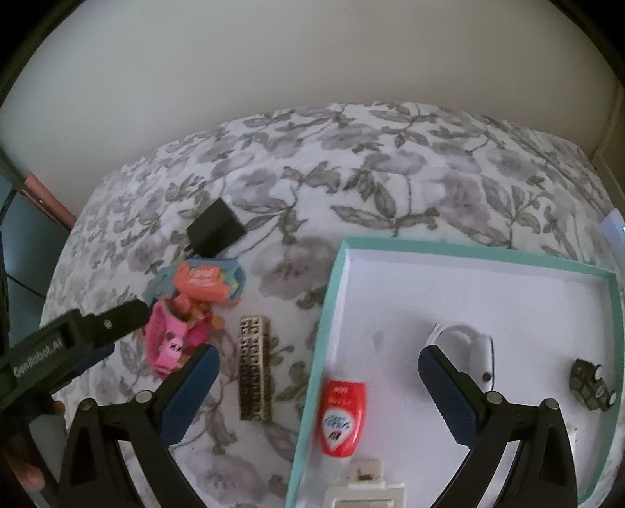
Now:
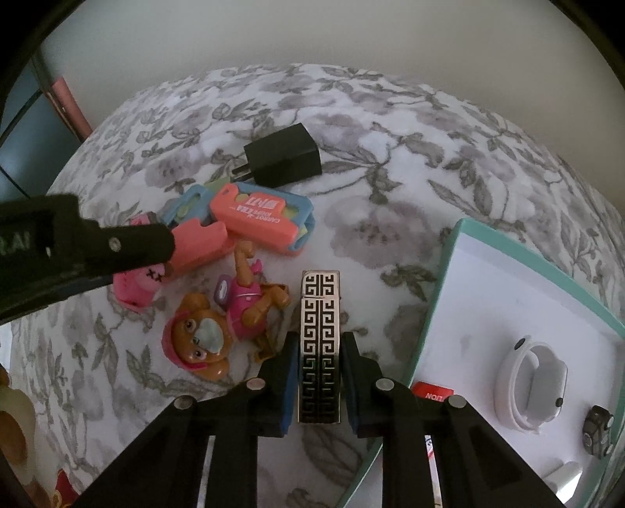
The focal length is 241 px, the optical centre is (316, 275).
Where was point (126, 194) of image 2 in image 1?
[118, 281]
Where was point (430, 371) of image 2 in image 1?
[345, 369]
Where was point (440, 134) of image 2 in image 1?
[345, 154]
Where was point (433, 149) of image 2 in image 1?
[329, 177]
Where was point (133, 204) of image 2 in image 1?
[125, 289]
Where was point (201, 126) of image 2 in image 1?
[159, 210]
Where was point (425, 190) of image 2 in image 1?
[326, 218]
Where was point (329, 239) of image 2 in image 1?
[257, 285]
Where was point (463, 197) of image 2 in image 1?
[365, 209]
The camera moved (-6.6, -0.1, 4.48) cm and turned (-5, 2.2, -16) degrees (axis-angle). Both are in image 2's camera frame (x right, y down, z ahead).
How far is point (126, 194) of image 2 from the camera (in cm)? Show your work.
Match in image 1: (118, 281)
Lens distortion: too large to triangulate
Depth by eye: about 19.2 cm
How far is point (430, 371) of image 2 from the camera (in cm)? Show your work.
Match in image 1: (345, 369)
Lens distortion: too large to triangulate
Depth by eye: about 11.9 cm
